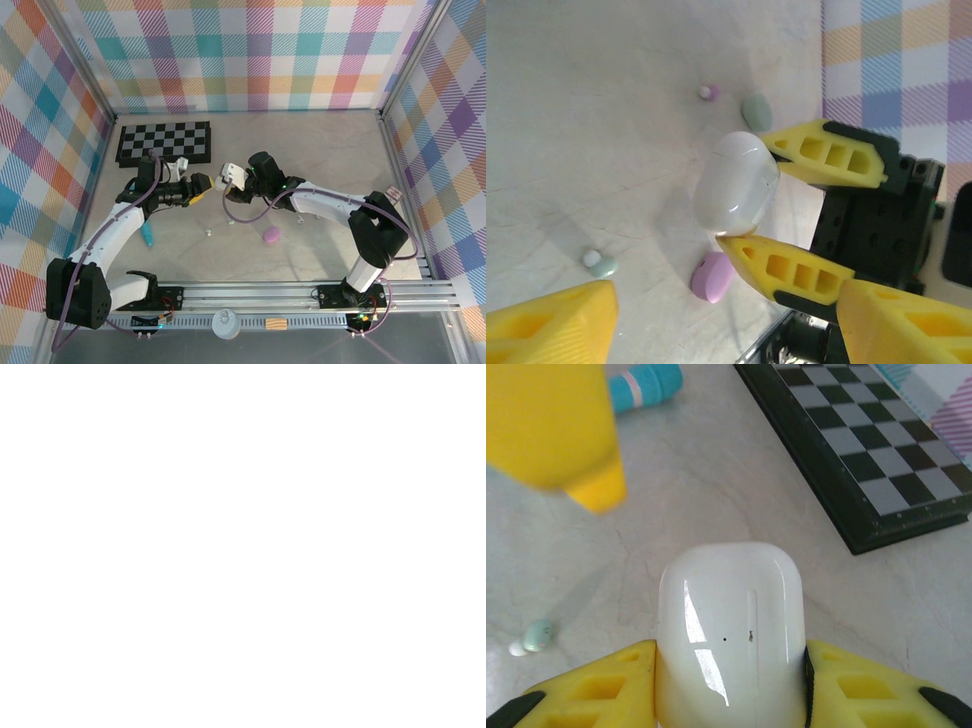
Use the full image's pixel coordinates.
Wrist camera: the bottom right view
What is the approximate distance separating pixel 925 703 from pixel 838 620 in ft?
0.71

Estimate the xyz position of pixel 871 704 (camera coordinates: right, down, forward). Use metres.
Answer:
(0.029, 0.031, 0.059)

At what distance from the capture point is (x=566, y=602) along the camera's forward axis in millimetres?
230

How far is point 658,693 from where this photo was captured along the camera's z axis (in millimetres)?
81

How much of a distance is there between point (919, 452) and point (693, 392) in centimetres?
28.8

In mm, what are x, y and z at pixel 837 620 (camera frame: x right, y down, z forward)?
(99, 65, 263)

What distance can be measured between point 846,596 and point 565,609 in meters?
0.24

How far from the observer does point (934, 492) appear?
312 mm

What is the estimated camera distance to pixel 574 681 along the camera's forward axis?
0.07m

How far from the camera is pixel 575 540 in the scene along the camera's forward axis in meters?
0.26

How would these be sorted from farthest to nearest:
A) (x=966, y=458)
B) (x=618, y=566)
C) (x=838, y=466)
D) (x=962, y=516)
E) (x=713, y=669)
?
(x=966, y=458) → (x=962, y=516) → (x=838, y=466) → (x=618, y=566) → (x=713, y=669)

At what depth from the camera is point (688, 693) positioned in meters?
0.08

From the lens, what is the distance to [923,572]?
12.14 inches

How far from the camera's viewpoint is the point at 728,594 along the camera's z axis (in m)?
0.08

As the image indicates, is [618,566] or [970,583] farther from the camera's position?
[970,583]

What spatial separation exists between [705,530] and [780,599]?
208 mm

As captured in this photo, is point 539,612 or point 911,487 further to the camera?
point 911,487

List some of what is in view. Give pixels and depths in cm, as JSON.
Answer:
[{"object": "desk", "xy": [714, 478], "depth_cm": 32.2}, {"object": "white charging case", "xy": [728, 615], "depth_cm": 8.1}]
